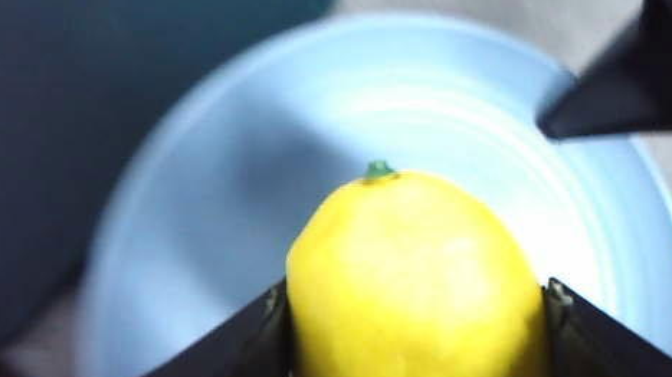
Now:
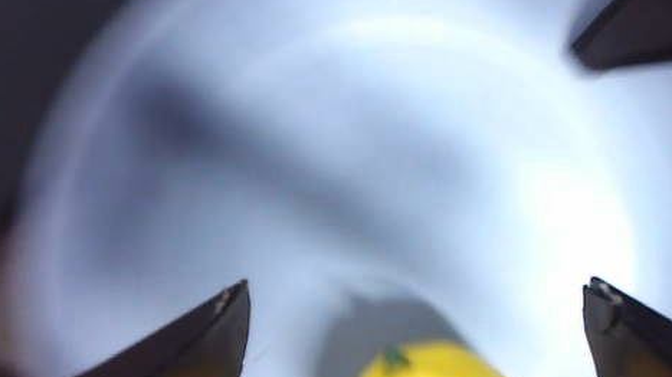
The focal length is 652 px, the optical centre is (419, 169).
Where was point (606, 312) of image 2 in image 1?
on the gripper
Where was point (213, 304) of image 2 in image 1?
on the gripper
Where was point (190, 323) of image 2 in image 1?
on the gripper
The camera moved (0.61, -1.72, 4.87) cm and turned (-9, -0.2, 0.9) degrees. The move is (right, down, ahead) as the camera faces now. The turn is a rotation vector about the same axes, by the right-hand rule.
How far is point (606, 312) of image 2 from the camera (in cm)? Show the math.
Same point in image 1: it moves with the camera, so can't triangulate
Depth by eye ~ 10.3 cm
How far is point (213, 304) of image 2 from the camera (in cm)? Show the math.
Same point in image 1: it moves with the camera, so can't triangulate
Depth by eye ~ 10.0 cm
